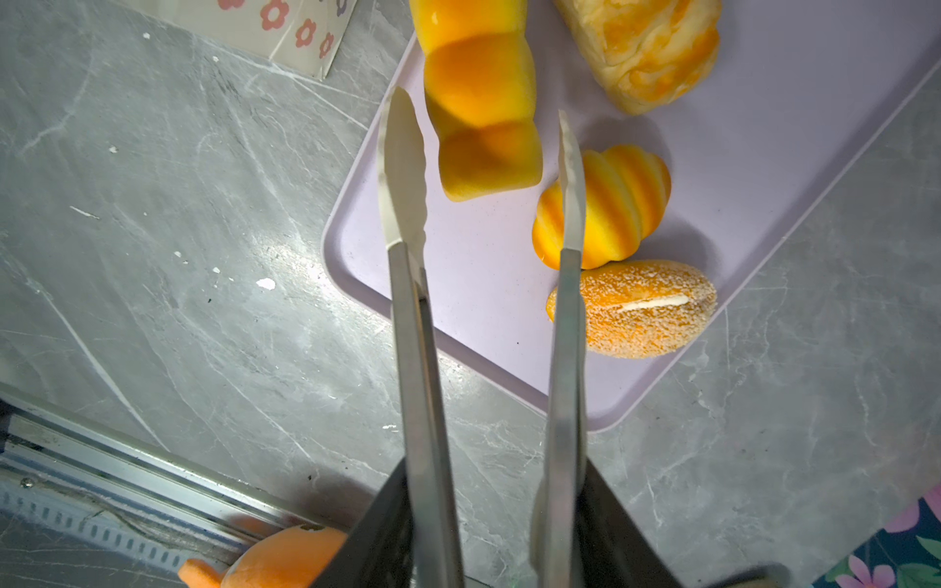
[request] What's the planar correction from the current tool axis to the ridged bun @ (616, 204)? No need to be exact.
[reply] right 7 cm, up 4 cm
[request] What's the planar correction from the current tool axis to the blocky loaf @ (484, 116)? No need to be exact.
[reply] left 0 cm, up 8 cm
[request] From the tips of the fingers, how far forward along the approach axis is the ridged bun @ (616, 204)? No need to be exact.
[reply] 12 cm
